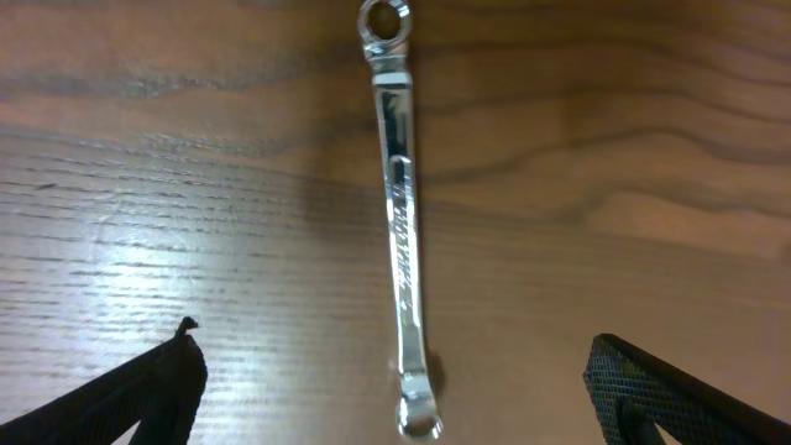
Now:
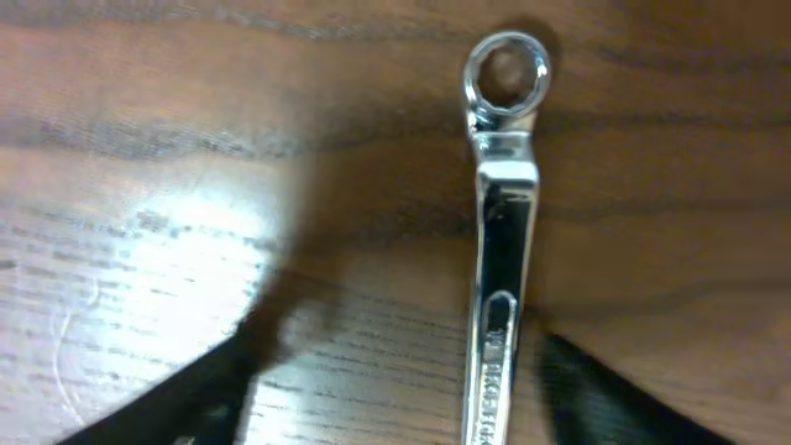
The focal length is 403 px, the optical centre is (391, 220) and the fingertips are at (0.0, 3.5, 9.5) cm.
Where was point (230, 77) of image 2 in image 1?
[206, 34]
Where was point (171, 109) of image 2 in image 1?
[166, 60]
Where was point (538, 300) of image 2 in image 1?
[425, 171]
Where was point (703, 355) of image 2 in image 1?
[535, 196]
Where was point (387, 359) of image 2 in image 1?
[335, 225]
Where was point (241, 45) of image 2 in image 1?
[212, 12]
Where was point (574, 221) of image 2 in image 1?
[441, 115]
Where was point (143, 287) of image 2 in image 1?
[155, 192]
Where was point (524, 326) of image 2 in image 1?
[420, 188]
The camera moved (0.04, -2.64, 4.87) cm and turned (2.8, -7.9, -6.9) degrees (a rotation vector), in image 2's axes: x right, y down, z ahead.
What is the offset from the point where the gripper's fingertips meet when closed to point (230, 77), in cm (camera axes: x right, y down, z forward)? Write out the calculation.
In image 1: (206, 34)
Lens distortion: small
Without the rotation = (206, 34) rotated by (-2.8, 7.9, 6.9) degrees = (293, 49)
Parallax in x = 293 - 230 = 63 px
Pixels from centre = 293 - 391 = -98 px
Depth = (focal length * move right - pixels from centre * move ahead) / parallax = (403 * 0.04 - (-98) * 4.87) / 63 = (16.12 - (-477.26)) / 63 = 493.38 / 63 = 7.8 cm
Right of the camera = (x - centre x) * depth / focal length = (230 - 391) * 7.8 / 403 = -3.1 cm
Down from the camera = (y - centre y) * depth / focal length = (77 - 220) * 7.8 / 403 = -2.8 cm
Offset = (right, down, depth) - fingertips = (-3.1, -2.8, 7.8) - (0.0, 3.5, 9.5) = (-3.1, -6.3, -1.7) cm
Between the fingers? no
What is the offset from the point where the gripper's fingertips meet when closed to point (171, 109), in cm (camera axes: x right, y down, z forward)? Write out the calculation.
In image 1: (166, 60)
Lens distortion: small
Without the rotation = (166, 60) rotated by (-2.8, 7.9, 6.9) degrees = (255, 71)
Parallax in x = 255 - 171 = 84 px
Pixels from centre = 255 - 391 = -136 px
Depth = (focal length * move right - pixels from centre * move ahead) / parallax = (403 * 0.04 - (-136) * 4.87) / 84 = (16.12 - (-662.32)) / 84 = 678.44 / 84 = 8.1 cm
Right of the camera = (x - centre x) * depth / focal length = (171 - 391) * 8.1 / 403 = -4.4 cm
Down from the camera = (y - centre y) * depth / focal length = (109 - 220) * 8.1 / 403 = -2.2 cm
Offset = (right, down, depth) - fingertips = (-4.4, -2.2, 8.1) - (0.0, 3.5, 9.5) = (-4.4, -5.7, -1.4) cm
Between the fingers? no
